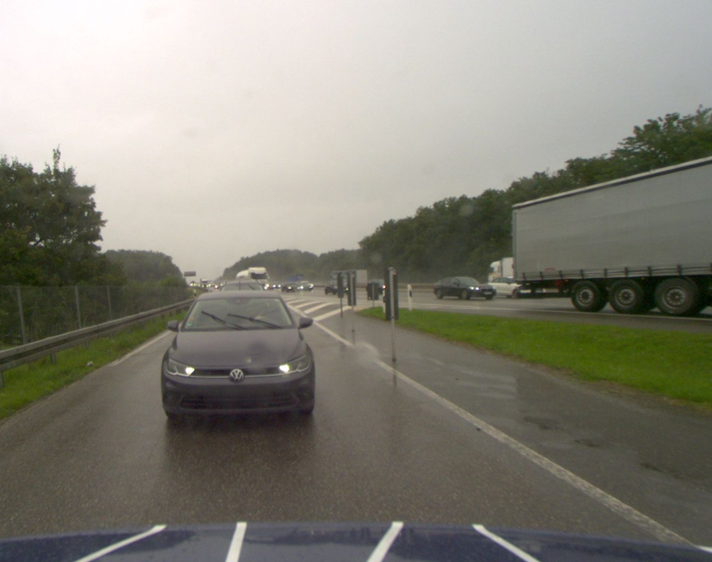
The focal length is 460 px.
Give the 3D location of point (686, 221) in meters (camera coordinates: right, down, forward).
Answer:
(8.08, -1.51, 14.44)

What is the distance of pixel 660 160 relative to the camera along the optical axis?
79.3 meters

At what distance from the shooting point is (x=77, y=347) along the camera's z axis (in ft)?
27.9

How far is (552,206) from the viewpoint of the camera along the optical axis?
59.8 feet

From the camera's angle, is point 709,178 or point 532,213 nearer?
point 709,178

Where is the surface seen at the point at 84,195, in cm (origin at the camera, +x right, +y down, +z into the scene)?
(-1108, -353, 1680)

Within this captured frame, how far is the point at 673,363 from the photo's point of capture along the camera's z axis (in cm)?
908

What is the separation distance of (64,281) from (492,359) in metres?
14.4

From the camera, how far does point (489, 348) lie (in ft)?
35.0

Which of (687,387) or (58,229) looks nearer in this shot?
(687,387)

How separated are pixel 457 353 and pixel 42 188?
14737 millimetres

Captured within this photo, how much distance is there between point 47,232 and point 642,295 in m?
18.5

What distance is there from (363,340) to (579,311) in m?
8.73

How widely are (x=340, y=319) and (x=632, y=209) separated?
9443 mm

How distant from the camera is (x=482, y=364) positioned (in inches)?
374

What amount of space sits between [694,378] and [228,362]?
7.08 meters

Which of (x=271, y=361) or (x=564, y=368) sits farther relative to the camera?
(x=564, y=368)

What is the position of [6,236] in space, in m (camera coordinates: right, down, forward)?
(-12.48, -1.63, 14.05)

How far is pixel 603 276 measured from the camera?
1658cm

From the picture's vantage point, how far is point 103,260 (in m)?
15.5

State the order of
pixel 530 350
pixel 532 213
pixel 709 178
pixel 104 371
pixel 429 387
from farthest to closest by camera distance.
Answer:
1. pixel 532 213
2. pixel 709 178
3. pixel 530 350
4. pixel 104 371
5. pixel 429 387

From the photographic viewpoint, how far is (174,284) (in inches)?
1160

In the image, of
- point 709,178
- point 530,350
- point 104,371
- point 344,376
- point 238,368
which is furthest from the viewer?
point 709,178
